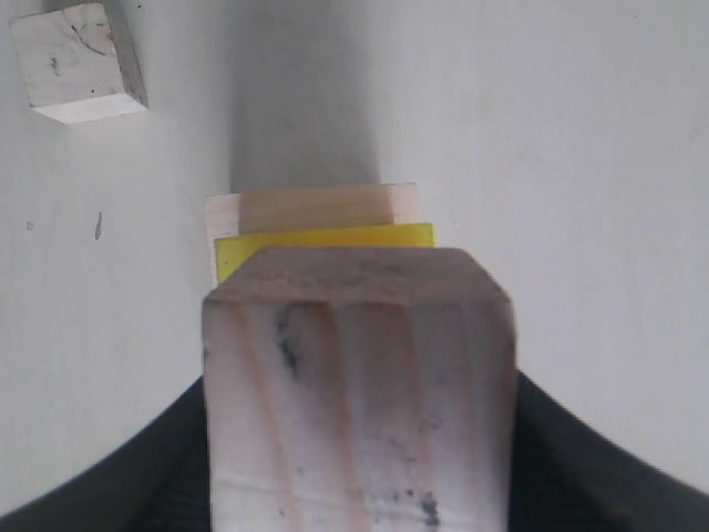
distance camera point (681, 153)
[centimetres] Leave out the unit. 32.3
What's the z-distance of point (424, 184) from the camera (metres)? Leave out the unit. 0.307
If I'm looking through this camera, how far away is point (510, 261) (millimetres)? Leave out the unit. 312
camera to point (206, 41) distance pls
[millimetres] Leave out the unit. 294
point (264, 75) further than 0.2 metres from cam Yes
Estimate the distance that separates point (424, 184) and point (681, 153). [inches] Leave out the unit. 6.1
